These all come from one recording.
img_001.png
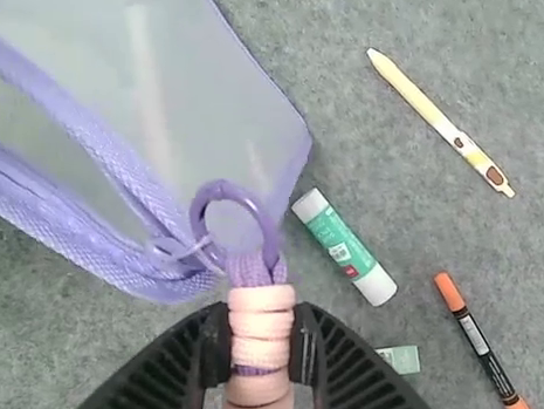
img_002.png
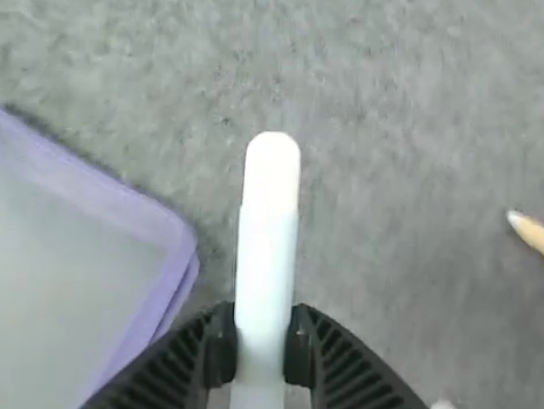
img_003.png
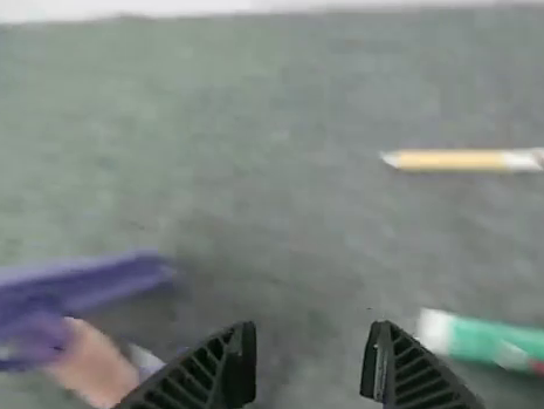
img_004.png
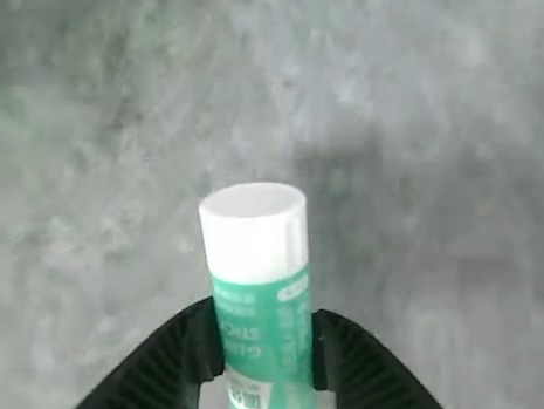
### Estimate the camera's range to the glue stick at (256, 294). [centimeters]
Close to 10.9 cm.

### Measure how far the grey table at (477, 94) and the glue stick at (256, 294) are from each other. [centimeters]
~6.5 cm

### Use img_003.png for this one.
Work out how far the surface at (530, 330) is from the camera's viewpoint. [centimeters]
23.3 cm or so.

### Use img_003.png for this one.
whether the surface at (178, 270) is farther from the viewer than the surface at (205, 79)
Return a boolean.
false

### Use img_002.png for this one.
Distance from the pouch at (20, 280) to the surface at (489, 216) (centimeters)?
~23.6 cm

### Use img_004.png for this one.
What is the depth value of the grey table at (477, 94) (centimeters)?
The grey table at (477, 94) sits about 11.6 cm away.

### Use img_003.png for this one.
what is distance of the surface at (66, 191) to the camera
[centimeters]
36.9 cm or so.

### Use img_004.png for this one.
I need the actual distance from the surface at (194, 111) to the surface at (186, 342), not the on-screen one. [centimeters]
5.2 cm or so.

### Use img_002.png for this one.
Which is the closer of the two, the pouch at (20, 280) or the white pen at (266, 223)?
The white pen, by the look of it.

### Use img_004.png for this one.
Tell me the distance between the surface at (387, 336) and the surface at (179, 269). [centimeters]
Roughly 6.1 cm.

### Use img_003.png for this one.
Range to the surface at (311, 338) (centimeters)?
Depth: 26.6 cm.

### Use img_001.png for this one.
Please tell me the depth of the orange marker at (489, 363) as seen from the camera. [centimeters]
33.1 cm from the camera.

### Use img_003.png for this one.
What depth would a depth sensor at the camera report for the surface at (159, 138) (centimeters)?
Roughly 38.1 cm from the viewpoint.

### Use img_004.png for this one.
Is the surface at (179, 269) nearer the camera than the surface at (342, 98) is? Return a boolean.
false

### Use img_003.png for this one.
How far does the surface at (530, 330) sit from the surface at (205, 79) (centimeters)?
It's about 28.8 cm.

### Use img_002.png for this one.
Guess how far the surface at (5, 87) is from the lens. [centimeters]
I'd estimate 26.7 cm.

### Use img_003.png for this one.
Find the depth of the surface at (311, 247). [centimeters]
29.9 cm or so.

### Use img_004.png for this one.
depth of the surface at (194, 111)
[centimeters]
Approximately 12.4 cm.

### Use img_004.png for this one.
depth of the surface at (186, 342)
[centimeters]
About 11.1 cm from the camera.

